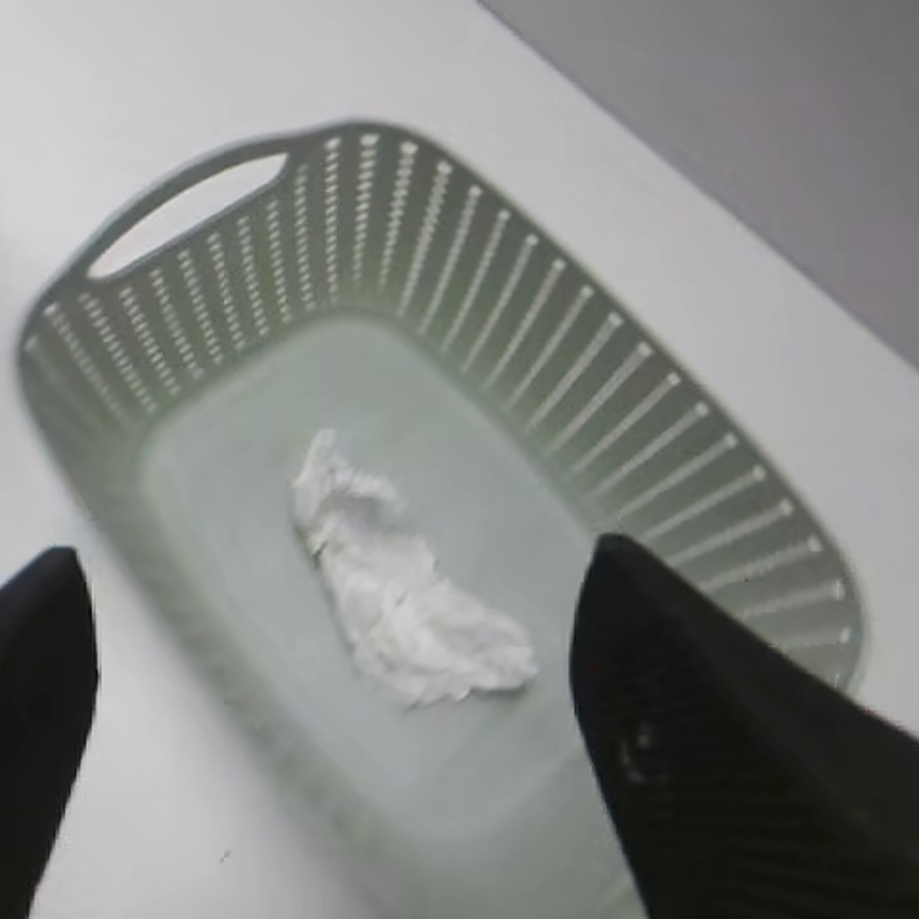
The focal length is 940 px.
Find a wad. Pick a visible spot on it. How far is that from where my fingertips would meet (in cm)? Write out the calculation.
Where the fingertips would meet: at (341, 621), depth: about 12.1 cm
Wad: at (395, 584), depth: about 29.4 cm
Ahead = object depth - fingertip depth = 29.4 - 12.1 = 17.3 cm
Right of the fingertips: about 1.5 cm
Down from the fingertips: about 2.5 cm
Distance = sqrt(ahead^2 + right^2 + down^2) = sqrt(17.3^2 + 1.5^2 + 2.5^2) = 17.5 cm
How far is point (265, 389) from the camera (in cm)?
32.7
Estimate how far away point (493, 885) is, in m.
0.277
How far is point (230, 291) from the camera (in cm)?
29.5
